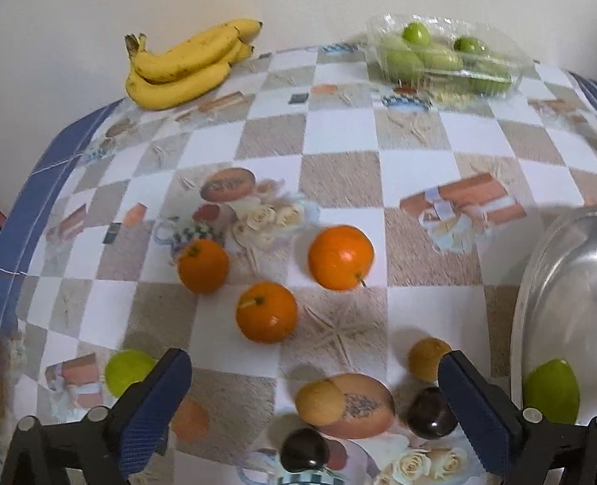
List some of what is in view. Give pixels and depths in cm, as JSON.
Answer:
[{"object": "table", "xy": [341, 174], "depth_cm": 23.5}, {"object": "lime", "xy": [128, 371], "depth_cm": 15.5}]

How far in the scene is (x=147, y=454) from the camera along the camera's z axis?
62 mm

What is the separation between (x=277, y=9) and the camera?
13.38 inches

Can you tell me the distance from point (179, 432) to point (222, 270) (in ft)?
0.383

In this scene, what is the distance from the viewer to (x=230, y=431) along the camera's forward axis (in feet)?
0.504

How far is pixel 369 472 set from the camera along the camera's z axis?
126 millimetres

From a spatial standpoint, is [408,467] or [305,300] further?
[305,300]

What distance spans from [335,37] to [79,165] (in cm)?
44.0

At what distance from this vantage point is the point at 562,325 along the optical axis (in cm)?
13.6

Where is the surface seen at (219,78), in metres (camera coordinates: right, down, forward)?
(-0.108, -0.224, 0.351)

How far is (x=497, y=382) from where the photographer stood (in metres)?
0.135

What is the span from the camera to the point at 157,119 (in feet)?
1.189

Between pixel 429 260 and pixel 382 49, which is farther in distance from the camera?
pixel 382 49

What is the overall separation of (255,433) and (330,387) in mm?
58

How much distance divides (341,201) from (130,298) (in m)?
0.190

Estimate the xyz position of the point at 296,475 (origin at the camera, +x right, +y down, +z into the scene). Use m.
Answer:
(-0.003, 0.133, 0.133)

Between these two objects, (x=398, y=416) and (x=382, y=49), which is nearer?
(x=398, y=416)

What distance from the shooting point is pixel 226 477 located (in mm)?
137
